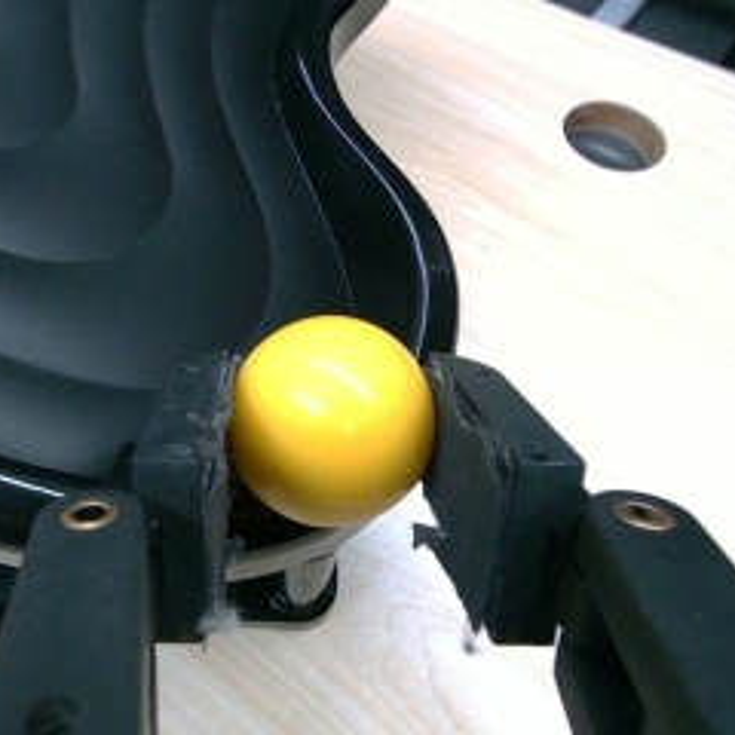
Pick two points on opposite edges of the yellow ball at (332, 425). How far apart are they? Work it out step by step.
Real size ≈ 3.0 cm
Edge pixels: (332, 316), (332, 525)
Size in pixels = 525 - 316 = 209 px
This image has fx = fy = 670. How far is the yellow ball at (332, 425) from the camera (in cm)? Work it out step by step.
Distance = focal length · real size / size in pixels = 670 · 3.0 / 209 = 9.6 cm
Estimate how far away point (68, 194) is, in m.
0.158
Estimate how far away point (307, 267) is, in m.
0.177
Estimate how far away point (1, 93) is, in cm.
16.0
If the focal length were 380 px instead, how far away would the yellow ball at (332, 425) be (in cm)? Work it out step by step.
Distance = focal length · real size / size in pixels = 380 · 3.0 / 209 = 5.5 cm
